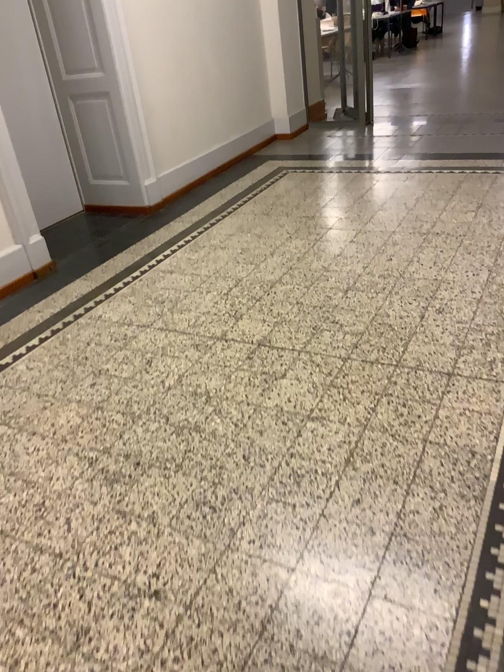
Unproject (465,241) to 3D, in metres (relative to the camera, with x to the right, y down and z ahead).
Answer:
(1.21, -0.53, 3.32)

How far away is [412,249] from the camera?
3.31 metres

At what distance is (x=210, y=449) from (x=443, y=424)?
0.79 m

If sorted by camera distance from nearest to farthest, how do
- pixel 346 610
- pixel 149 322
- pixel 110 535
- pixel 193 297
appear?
1. pixel 346 610
2. pixel 110 535
3. pixel 149 322
4. pixel 193 297

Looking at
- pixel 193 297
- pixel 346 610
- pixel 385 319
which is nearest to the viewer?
pixel 346 610

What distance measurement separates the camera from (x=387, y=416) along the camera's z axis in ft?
6.70

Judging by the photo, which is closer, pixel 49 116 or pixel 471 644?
pixel 471 644

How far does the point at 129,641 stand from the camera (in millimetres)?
1413

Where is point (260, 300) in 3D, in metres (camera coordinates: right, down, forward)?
(0.04, -0.18, 2.97)

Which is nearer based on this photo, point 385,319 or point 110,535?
point 110,535

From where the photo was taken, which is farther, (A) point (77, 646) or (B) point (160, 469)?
(B) point (160, 469)

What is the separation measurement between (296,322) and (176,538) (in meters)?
1.29

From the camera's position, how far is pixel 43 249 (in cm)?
368

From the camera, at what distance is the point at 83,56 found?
4.08 metres

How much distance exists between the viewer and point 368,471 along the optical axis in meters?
1.81

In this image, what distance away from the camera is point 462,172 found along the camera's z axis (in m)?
4.52

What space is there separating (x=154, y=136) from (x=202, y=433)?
122 inches

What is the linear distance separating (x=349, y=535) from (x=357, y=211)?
280 centimetres

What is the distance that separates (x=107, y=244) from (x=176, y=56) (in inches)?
68.7

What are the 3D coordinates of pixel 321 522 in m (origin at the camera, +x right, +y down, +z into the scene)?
(0.20, 0.52, 1.66)

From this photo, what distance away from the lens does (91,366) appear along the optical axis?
8.48 feet

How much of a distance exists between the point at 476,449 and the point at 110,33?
364cm

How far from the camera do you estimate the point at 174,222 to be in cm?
423
